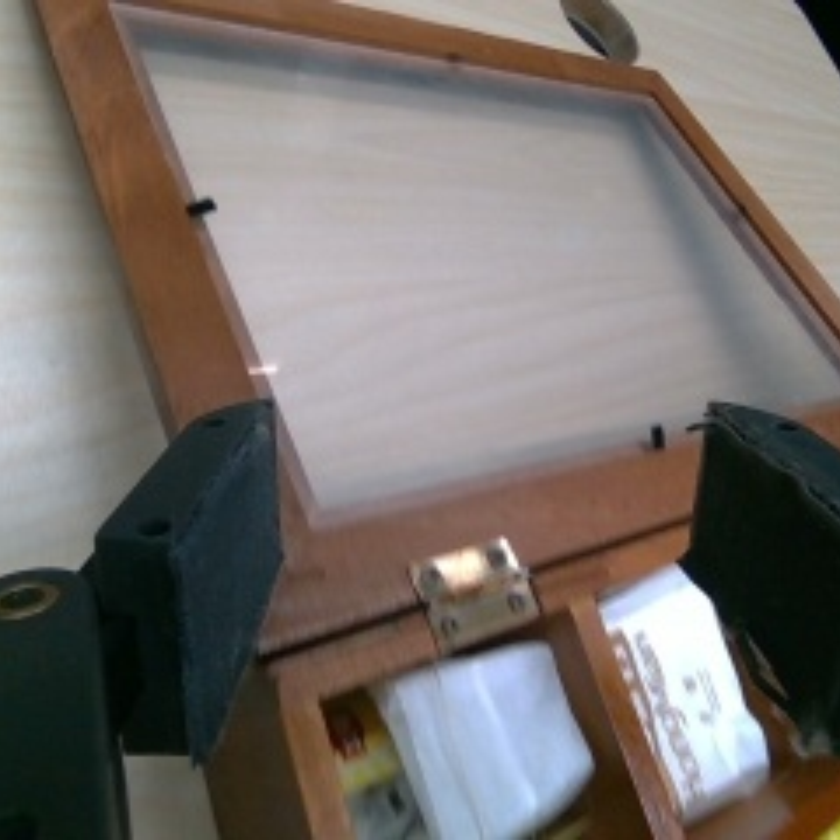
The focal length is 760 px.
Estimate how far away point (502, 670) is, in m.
0.146
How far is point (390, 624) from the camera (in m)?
0.131
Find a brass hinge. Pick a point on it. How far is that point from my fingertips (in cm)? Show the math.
Where the fingertips would meet: pixel (496, 464), depth ~ 11.2 cm
Brass hinge: pixel (470, 582), depth ~ 14.1 cm
Ahead = object depth - fingertip depth = 14.1 - 11.2 = 2.9 cm
Right of the fingertips ~ -0.2 cm
Down from the fingertips ~ 2.4 cm
Total distance = sqrt(ahead**2 + right**2 + down**2) = sqrt(2.9**2 + (-0.2)**2 + 2.4**2) = 3.8 cm
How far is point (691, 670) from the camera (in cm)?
17.8
